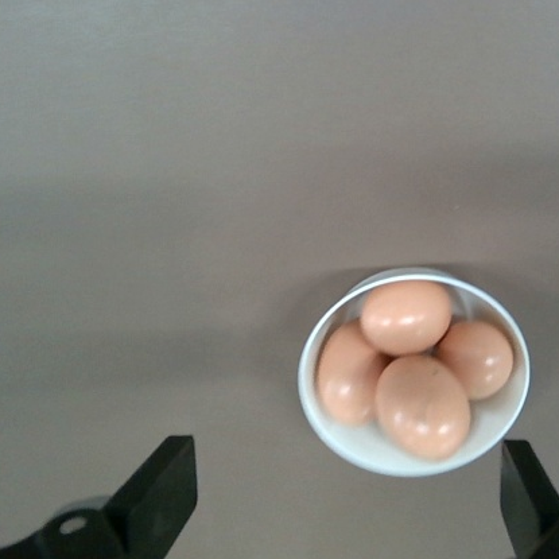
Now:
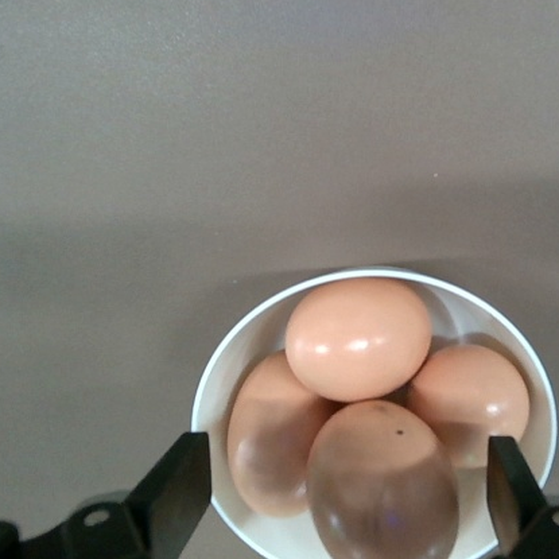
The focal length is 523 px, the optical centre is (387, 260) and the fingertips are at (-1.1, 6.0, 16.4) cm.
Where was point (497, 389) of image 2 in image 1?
[493, 350]
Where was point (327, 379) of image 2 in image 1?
[387, 342]
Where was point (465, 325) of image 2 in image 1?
[472, 307]
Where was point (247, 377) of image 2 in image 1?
[329, 338]
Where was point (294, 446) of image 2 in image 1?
[366, 381]
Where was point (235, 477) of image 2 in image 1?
[325, 399]
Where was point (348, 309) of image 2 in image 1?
[401, 298]
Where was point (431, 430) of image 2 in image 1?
[452, 372]
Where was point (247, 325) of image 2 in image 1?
[335, 310]
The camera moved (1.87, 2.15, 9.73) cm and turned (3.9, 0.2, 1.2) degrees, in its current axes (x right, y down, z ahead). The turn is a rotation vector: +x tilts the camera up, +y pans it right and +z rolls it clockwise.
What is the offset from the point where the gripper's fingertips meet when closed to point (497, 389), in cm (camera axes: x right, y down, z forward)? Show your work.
Same point in image 1: (493, 350)
Lens distortion: small
Without the rotation = (493, 350) rotated by (-3.9, -0.2, -1.2) degrees = (495, 385)
Shift in y = 385 − 389 = -4 px, too small to triangulate
Depth ≈ 17.0 cm
Right of the camera = (x − centre x) × depth ÷ focal length = (497 − 387) × 17.0 ÷ 523 = 3.6 cm
Down from the camera = (y − centre y) × depth ÷ focal length = (389 − 260) × 17.0 ÷ 523 = 4.2 cm
Offset = (right, down, depth) − fingertips = (3.6, 4.2, 17.0) − (-1.1, 6.0, 16.4) = (4.7, -1.8, 0.6) cm
If I closed now, would that point be between the fingertips? maybe
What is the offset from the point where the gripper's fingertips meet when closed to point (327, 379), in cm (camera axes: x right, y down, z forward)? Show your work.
Same point in image 1: (387, 342)
Lens distortion: small
Without the rotation = (387, 342) rotated by (-3.9, -0.2, -1.2) degrees = (387, 379)
Shift in x = 387 − 327 = 60 px
Pixels from centre = 387 − 387 = 0 px
Depth = (focal length × move right − pixels from centre × move ahead) ÷ shift = (523 × 1.87 − 0 × 9.73) ÷ 60 = (978.01 − 0) ÷ 60 = 978.01 ÷ 60 = 16.3 cm
Right of the camera = (x − centre x) × depth ÷ focal length = (327 − 387) × 16.3 ÷ 523 = -1.9 cm
Down from the camera = (y − centre y) × depth ÷ focal length = (379 − 260) × 16.3 ÷ 523 = 3.7 cm
Offset = (right, down, depth) − fingertips = (-1.9, 3.7, 16.3) − (-1.1, 6.0, 16.4) = (-0.8, -2.3, -0.1) cm
If I closed now, would that point be between the fingertips? no
